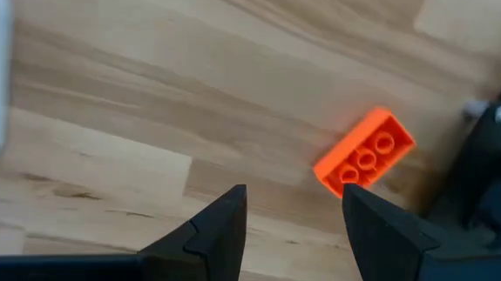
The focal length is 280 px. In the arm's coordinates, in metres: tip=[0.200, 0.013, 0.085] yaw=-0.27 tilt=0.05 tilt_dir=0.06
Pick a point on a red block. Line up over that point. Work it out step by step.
Red block: pixel (364, 153)
Going straight down, the gripper lands at: (278, 127)
Offset right in the picture ~ 0.057 m
Offset up in the picture ~ -0.013 m
Picture right, in the arm's axes = (cos(yaw), sin(yaw)) = (cos(-0.27), sin(-0.27)) = (0.964, -0.267)
Picture up, in the arm's axes = (-sin(yaw), cos(yaw)) = (0.267, 0.964)
Move = offset right * picture right + offset up * picture up = 0.057 * (0.964, -0.267) + (-0.013) * (0.267, 0.964) = (0.051, -0.028) m
New position = tip + move = (0.200, 0.013) + (0.051, -0.028) = (0.251, -0.015) m
Distance to move = sqrt(0.051**2 + (-0.028)**2) = 0.058 m
Lined up before the move (within 0.02 m)? 0.058 >= 0.02, so no
